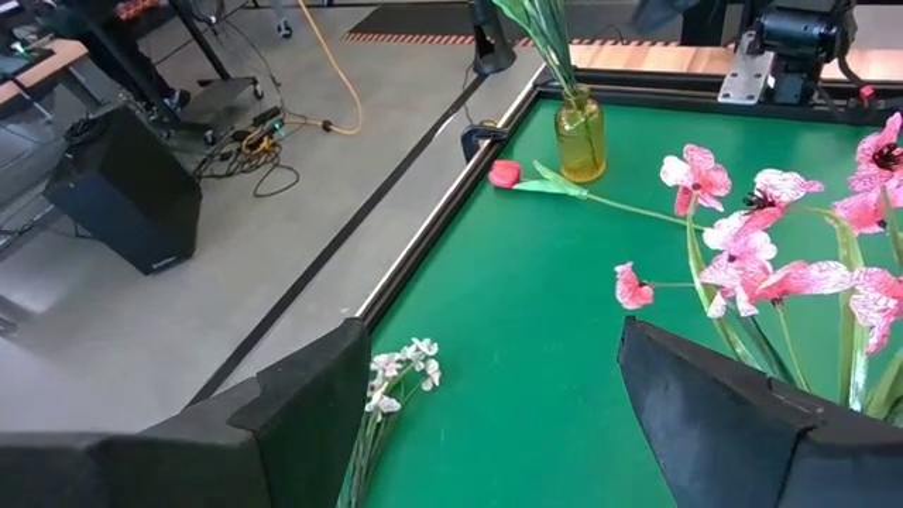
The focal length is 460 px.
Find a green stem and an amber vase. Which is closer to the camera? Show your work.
Green stem: at (792, 350), depth: about 42.2 cm
Amber vase: at (579, 117), depth: about 58.3 cm
Comparison: 42.2 < 58.3
Closer to the camera: green stem
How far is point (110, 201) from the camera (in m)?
1.913
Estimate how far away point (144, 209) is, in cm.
202.3
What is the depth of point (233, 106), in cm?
311.2
